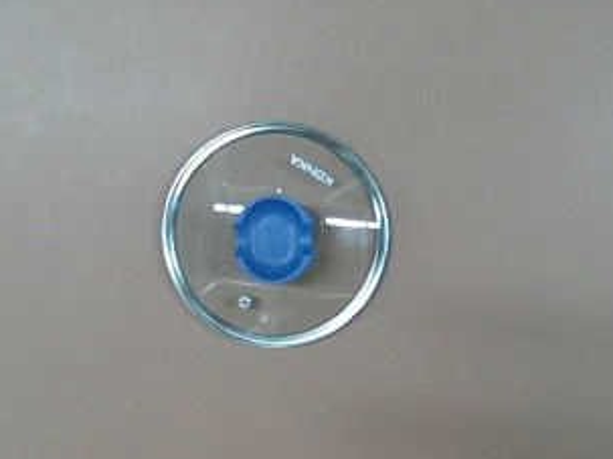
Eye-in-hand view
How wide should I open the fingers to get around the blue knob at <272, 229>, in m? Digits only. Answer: 0.054
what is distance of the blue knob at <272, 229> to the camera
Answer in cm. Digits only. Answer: 54.7
